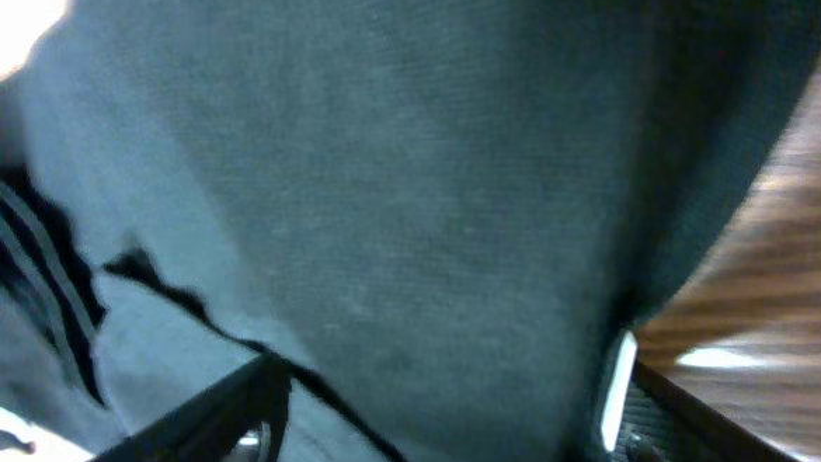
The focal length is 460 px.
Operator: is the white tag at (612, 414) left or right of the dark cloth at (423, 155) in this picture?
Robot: right
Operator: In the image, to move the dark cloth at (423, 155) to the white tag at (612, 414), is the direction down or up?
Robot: down
